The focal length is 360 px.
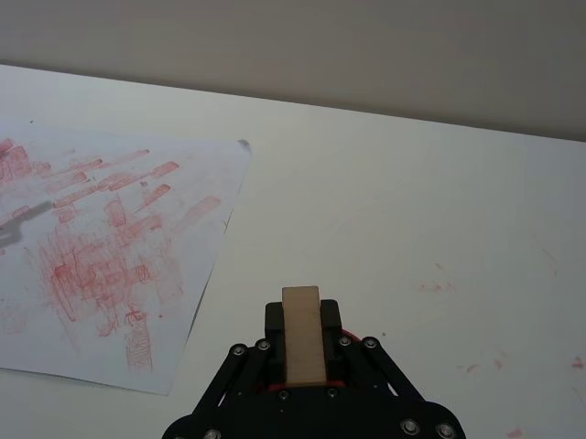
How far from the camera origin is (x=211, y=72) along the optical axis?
364 mm

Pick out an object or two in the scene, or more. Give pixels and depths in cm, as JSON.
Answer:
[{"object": "stamp", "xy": [302, 339], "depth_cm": 15.2}]

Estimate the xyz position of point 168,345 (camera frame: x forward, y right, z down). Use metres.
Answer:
(0.209, -0.074, 0.073)

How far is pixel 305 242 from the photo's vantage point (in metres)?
0.25

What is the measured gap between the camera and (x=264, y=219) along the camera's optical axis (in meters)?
0.27

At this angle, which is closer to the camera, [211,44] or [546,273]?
[546,273]

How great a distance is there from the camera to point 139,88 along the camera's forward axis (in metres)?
0.36

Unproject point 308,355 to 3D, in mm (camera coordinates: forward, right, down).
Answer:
(148, 6, 56)

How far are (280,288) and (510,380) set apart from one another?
0.464 feet

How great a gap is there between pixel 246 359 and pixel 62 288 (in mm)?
160

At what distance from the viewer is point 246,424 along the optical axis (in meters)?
0.10

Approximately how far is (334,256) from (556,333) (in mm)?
141

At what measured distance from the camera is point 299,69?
0.34m

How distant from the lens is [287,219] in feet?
0.87

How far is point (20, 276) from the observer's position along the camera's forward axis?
0.779 ft

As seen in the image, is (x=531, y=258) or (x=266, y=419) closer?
(x=266, y=419)

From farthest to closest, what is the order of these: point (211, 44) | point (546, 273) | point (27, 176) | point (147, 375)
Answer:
point (211, 44)
point (27, 176)
point (546, 273)
point (147, 375)

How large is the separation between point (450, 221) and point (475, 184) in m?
0.04
